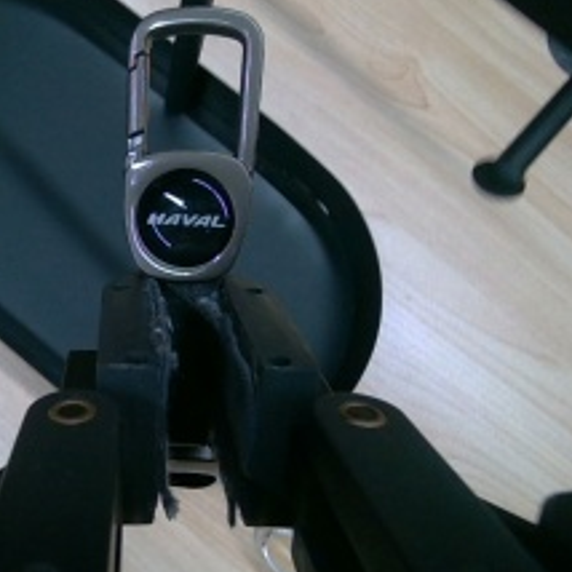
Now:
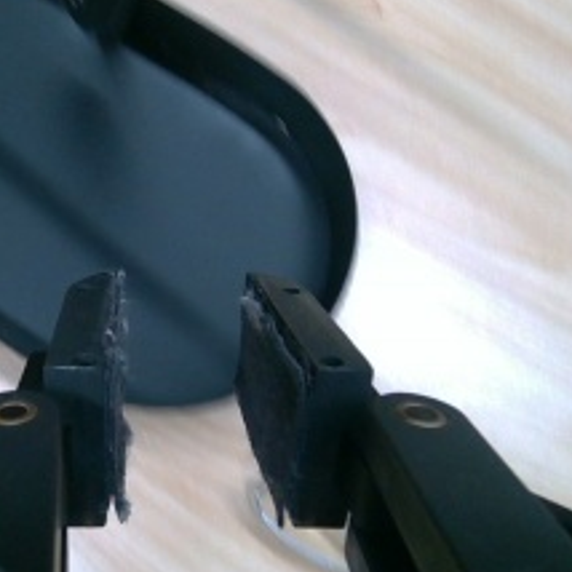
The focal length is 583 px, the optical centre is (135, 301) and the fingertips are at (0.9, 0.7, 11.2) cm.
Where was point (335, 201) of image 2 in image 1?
[362, 280]
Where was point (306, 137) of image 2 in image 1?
[340, 219]
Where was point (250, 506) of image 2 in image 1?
[256, 546]
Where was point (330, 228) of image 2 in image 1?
[355, 305]
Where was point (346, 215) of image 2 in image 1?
[371, 295]
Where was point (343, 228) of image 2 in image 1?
[368, 307]
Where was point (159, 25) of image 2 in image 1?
[218, 103]
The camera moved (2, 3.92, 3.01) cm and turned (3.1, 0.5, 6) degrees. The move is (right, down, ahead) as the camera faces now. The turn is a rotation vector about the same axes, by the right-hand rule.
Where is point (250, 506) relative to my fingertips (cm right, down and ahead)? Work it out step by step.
Same point in image 1: (256, 546)
Lens distortion: small
Corrected for the turn = (256, 546) rotated by (-3.1, -0.5, -6) degrees = (281, 569)
Parallax in y = 569 − 506 = 63 px
Pixels from centre = 569 − 301 = 268 px
Depth = (focal length × move down − pixels from centre × move ahead) / parallax = (583 × 3.92 − 268 × 3.01) / 63 = (2285.36 − 806.68) / 63 = 1478.68 / 63 = 23.5 cm
Right of the camera = (x − centre x) × depth / focal length = (250 − 135) × 23.5 / 583 = 4.6 cm
Down from the camera = (y − centre y) × depth / focal length = (506 − 301) × 23.5 / 583 = 8.3 cm
Offset = (right, down, depth) − fingertips = (4.6, 8.3, 23.5) − (0.9, 0.7, 11.2) = (3.7, 7.6, 12.3) cm
Between the fingers? no
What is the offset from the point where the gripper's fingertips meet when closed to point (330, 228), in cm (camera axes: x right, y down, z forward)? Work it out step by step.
Same point in image 1: (355, 305)
Lens distortion: small
Corrected for the turn = (355, 305) rotated by (-3.1, -0.5, -6) degrees = (350, 314)
Parallax in y = 314 − 228 = 86 px
Pixels from centre = 314 − 301 = 13 px
Depth = (focal length × move down − pixels from centre × move ahead) / parallax = (583 × 3.92 − 13 × 3.01) / 86 = (2285.36 − 39.13) / 86 = 2246.23 / 86 = 26.1 cm
Right of the camera = (x − centre x) × depth / focal length = (330 − 135) × 26.1 / 583 = 8.7 cm
Down from the camera = (y − centre y) × depth / focal length = (228 − 301) × 26.1 / 583 = -3.3 cm
Offset = (right, down, depth) − fingertips = (8.7, -3.3, 26.1) − (0.9, 0.7, 11.2) = (7.8, -4.0, 14.9) cm
Between the fingers? no
